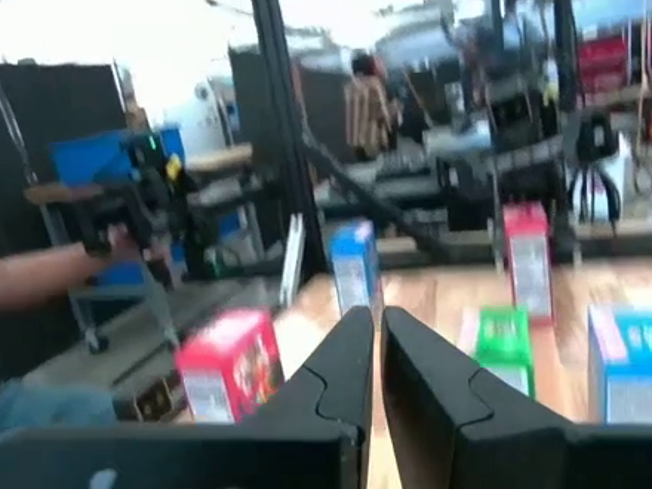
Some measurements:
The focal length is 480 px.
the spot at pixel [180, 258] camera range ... 0.937 meters.
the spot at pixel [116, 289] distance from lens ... 2.724 meters.
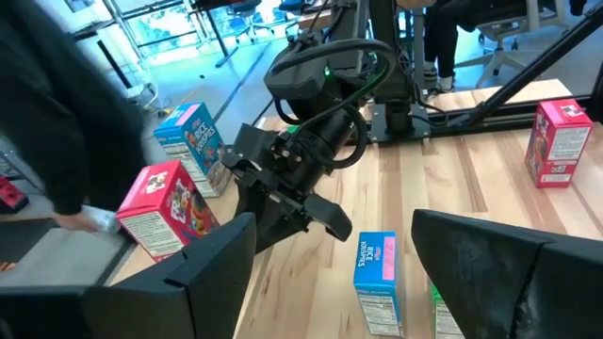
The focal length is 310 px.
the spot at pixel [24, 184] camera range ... 3.506 meters.
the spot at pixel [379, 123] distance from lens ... 0.752 meters.
